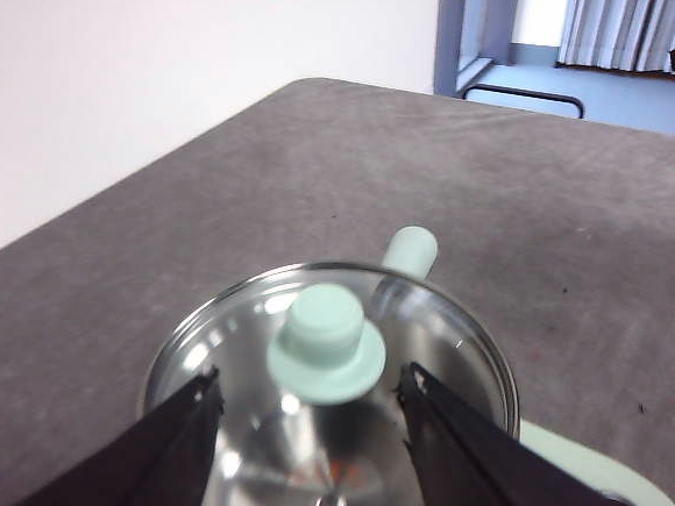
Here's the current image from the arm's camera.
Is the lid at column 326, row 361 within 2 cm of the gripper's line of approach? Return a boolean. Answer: false
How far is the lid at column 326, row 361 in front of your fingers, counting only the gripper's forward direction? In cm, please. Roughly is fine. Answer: Close to 7 cm.
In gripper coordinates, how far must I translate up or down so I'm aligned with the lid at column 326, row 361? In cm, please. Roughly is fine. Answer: Shift 4 cm down.
